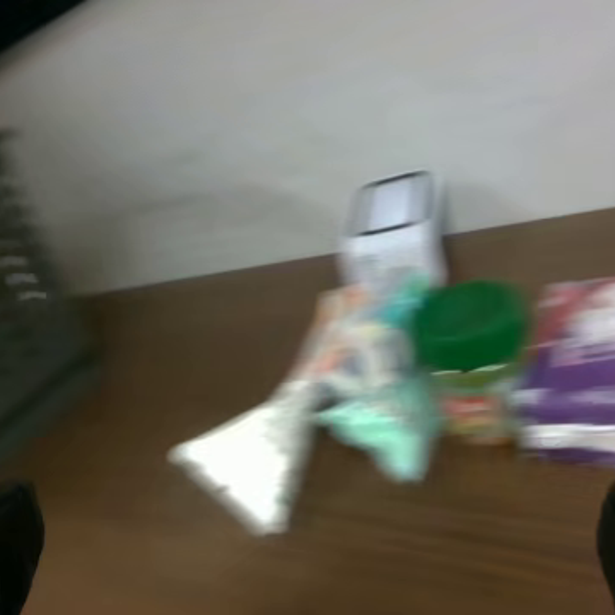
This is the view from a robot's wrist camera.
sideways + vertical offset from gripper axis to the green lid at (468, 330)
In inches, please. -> right by 3.3 inches, down by 2.7 inches
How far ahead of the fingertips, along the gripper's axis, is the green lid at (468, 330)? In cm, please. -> 20.2 centimeters
